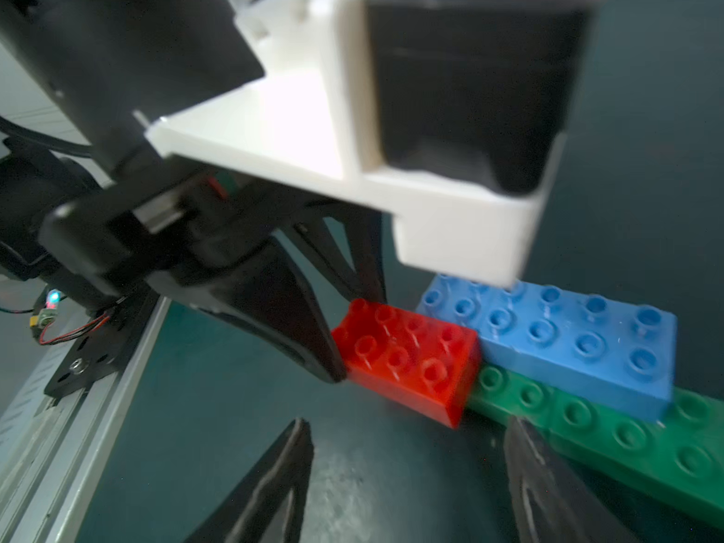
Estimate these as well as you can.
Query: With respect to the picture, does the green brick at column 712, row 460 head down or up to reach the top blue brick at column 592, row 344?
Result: up
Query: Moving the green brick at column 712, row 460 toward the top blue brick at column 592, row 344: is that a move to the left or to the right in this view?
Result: left
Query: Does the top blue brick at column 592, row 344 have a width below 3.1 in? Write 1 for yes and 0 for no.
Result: 1
